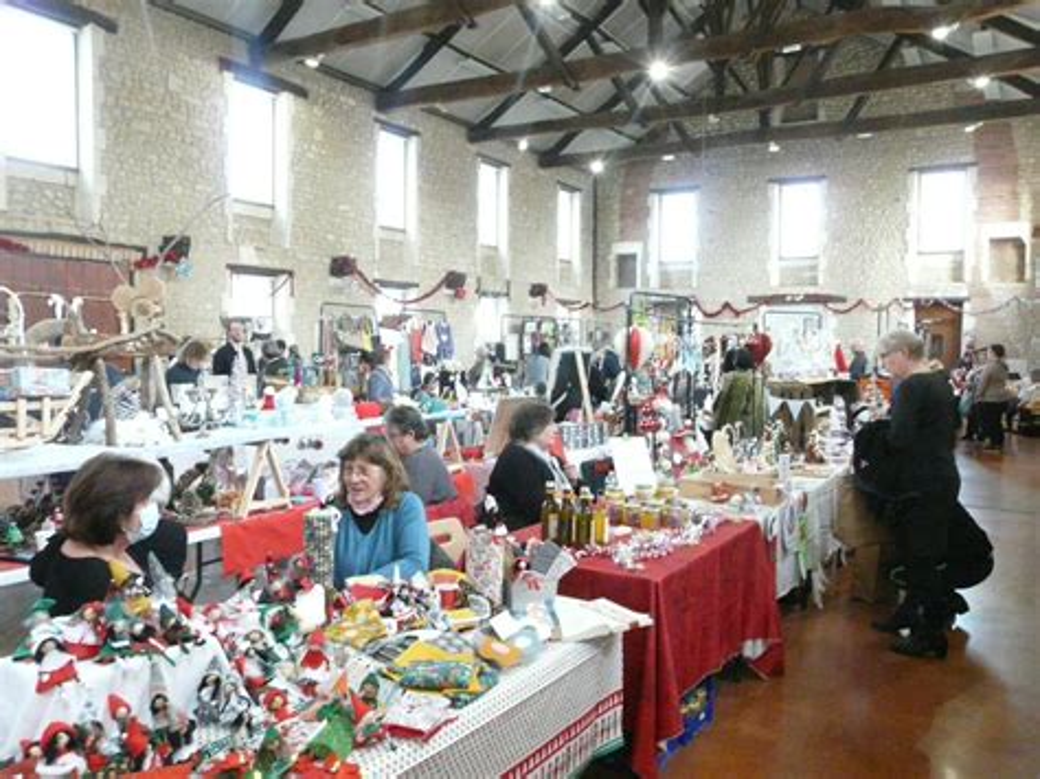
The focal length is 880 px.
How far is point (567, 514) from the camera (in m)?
2.953
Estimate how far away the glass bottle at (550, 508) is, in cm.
297.9
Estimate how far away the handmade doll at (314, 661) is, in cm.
173.9
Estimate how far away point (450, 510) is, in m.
3.794
